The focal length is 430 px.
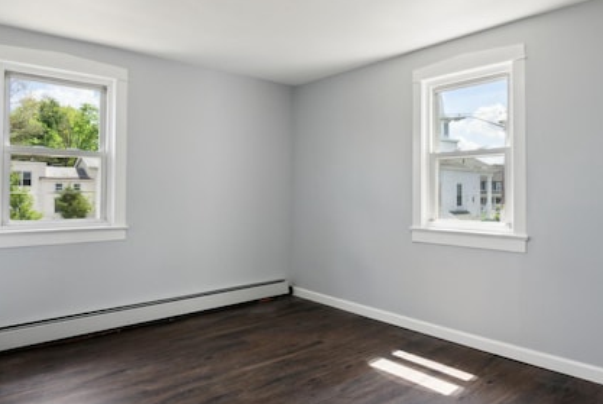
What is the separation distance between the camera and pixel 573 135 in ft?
9.70

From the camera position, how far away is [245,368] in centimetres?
334

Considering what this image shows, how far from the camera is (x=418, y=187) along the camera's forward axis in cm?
407

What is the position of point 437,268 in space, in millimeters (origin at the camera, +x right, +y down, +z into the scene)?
(1261, 608, 3905)

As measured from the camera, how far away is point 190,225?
4.83m

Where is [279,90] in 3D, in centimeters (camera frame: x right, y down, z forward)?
(-25, -142, 550)

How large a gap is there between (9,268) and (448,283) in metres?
3.72

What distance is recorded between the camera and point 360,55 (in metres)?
4.24

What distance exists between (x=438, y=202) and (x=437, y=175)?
0.82 ft

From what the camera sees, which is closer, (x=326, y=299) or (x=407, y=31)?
(x=407, y=31)

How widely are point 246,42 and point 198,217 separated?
77.2 inches

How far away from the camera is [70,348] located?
3.87m

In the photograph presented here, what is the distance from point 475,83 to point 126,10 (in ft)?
9.54

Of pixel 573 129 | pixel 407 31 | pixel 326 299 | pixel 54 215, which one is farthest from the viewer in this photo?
pixel 326 299

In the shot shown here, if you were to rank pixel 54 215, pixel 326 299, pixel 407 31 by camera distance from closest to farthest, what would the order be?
1. pixel 407 31
2. pixel 54 215
3. pixel 326 299

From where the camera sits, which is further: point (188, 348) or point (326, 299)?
point (326, 299)

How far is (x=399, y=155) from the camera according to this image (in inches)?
168

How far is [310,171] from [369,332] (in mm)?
2113

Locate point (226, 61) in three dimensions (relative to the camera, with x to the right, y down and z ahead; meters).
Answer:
(-0.77, -1.49, 4.62)

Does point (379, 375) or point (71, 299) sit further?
point (71, 299)

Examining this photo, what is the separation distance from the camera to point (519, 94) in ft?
10.6

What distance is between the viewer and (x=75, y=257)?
4169 millimetres

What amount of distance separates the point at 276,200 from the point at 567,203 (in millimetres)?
3383
